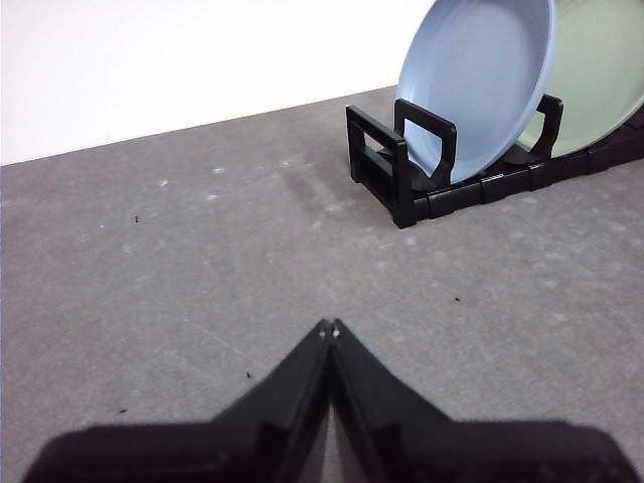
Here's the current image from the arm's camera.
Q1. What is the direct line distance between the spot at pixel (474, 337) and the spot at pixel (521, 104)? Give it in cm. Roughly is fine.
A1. Approximately 19 cm.

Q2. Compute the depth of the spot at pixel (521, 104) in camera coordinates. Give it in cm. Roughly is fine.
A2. Approximately 35 cm.

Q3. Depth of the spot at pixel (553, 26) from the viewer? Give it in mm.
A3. Approximately 323 mm.

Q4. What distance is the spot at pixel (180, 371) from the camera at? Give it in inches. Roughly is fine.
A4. Approximately 11 in.

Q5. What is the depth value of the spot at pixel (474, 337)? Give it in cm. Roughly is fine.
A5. Approximately 28 cm.

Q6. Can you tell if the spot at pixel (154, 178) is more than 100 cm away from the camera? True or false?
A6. False.

